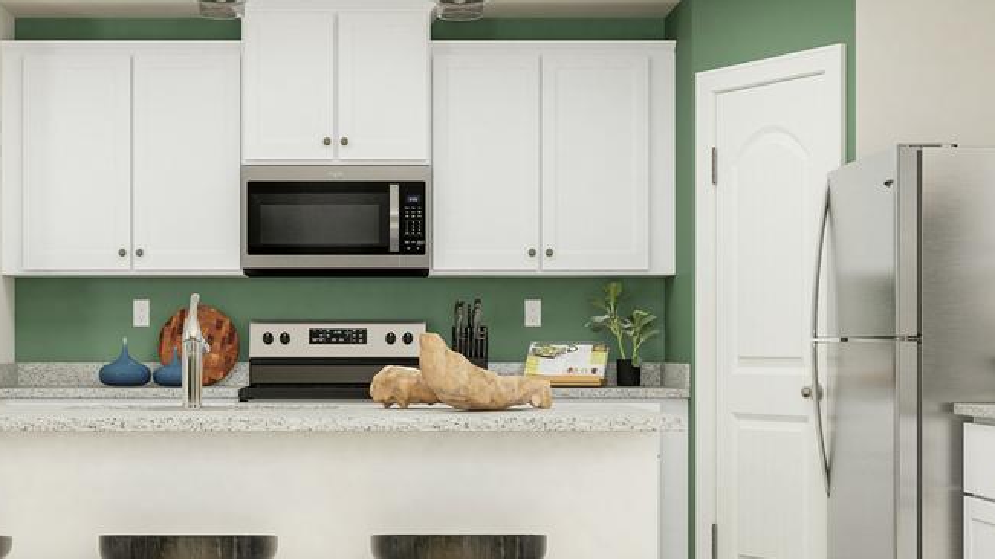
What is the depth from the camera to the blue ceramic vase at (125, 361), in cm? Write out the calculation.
Opposite edges: (128, 343), (99, 381)
Physical size parallel to the image plane ~ 19.9 cm
Size in pixels = sqrt((128 - 99)**2 + (381 - 343)**2) = 48 px
Focal length ~ 1290 px
Distance from the camera = focal length * physical size / size in pixels = 1290 * 19.9 / 48 = 534.8 cm
